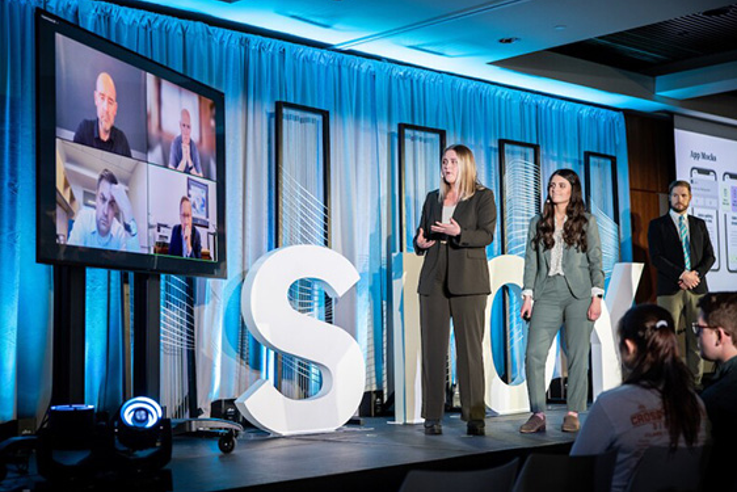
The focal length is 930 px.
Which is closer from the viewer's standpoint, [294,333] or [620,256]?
[294,333]

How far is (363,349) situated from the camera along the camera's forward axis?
21.4ft

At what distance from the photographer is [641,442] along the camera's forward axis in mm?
2326

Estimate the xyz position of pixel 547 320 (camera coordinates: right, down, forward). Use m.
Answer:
(0.95, 0.40, 4.94)

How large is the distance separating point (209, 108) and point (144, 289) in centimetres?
107

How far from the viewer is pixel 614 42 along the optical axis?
25.3 ft

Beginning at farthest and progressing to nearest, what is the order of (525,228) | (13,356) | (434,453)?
(525,228)
(13,356)
(434,453)

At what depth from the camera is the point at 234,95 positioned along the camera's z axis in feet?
19.6

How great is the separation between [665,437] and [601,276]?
2698 millimetres

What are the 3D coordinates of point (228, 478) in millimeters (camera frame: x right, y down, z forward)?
(-479, 797, 3196)

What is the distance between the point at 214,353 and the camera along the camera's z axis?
570 centimetres

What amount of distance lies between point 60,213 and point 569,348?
2.69m

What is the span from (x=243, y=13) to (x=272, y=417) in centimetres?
246

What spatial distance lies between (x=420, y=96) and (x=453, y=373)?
2.10 meters

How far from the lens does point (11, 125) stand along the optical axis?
4.89 m

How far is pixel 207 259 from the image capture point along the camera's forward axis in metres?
4.76

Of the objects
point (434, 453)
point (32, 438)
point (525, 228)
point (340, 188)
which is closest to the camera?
point (32, 438)

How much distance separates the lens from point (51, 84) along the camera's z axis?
3.66m

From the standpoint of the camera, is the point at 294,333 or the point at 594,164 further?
the point at 594,164

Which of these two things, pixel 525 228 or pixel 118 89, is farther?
pixel 525 228

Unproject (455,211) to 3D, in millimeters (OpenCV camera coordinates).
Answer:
(454, -177, 4859)

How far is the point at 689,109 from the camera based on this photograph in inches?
340

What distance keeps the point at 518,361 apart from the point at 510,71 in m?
2.27
